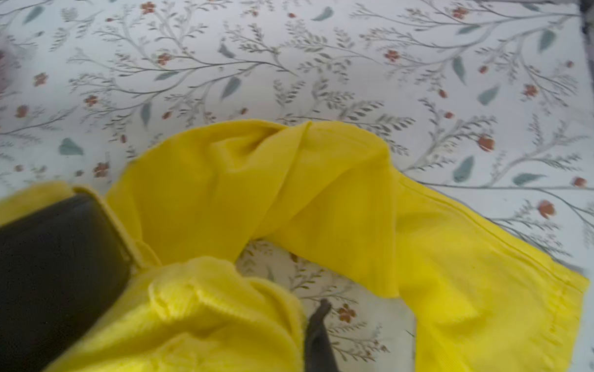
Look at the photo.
Operator: Quick one: depth of pixel (587, 3)?
Robot: roughly 0.368 m
Operator: Quick one: depth of pixel (149, 93)?
Robot: roughly 0.364 m
Operator: Quick one: depth of pixel (132, 114)?
Robot: roughly 0.360 m
Operator: Quick one: depth of pixel (76, 96)?
Robot: roughly 0.371 m
